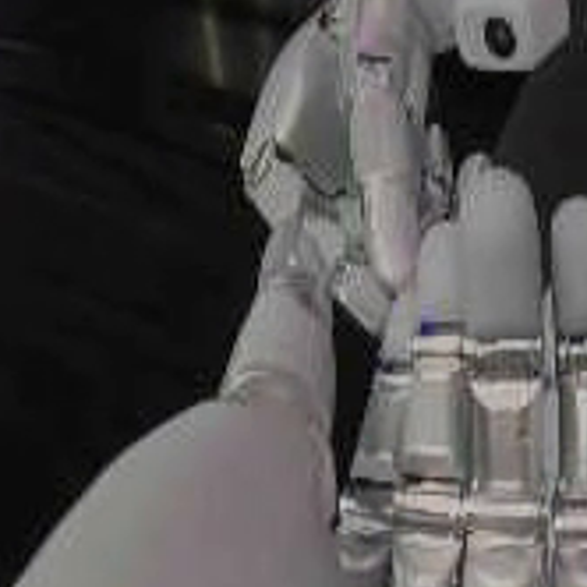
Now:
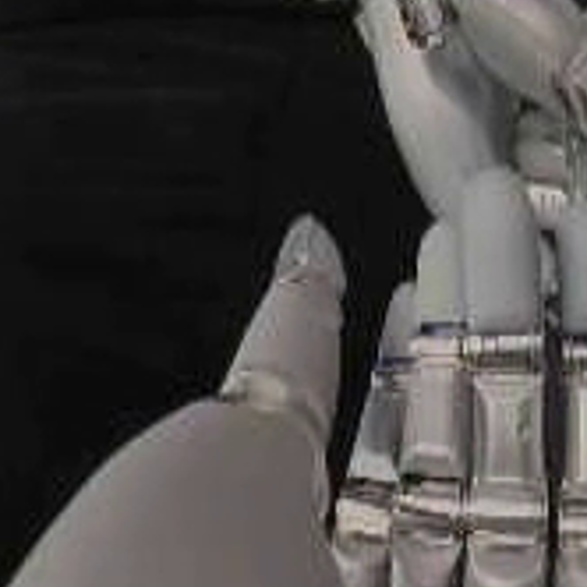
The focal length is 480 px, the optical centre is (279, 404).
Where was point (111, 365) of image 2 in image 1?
[29, 470]
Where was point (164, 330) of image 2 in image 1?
[86, 455]
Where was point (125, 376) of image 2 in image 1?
[40, 486]
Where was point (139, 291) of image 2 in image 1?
[71, 408]
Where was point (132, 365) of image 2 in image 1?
[49, 478]
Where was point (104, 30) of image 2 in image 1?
[99, 135]
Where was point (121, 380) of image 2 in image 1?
[36, 488]
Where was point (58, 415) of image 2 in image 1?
out of view
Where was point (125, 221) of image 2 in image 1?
[73, 333]
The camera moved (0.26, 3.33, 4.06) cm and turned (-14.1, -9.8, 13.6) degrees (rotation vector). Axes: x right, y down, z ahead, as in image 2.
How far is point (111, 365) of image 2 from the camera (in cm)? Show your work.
Match in image 1: (29, 470)
Lens distortion: too large to triangulate
Estimated depth ≈ 81.8 cm
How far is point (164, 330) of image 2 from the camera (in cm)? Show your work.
Match in image 1: (86, 455)
Lens distortion: too large to triangulate
Estimated depth ≈ 84.4 cm
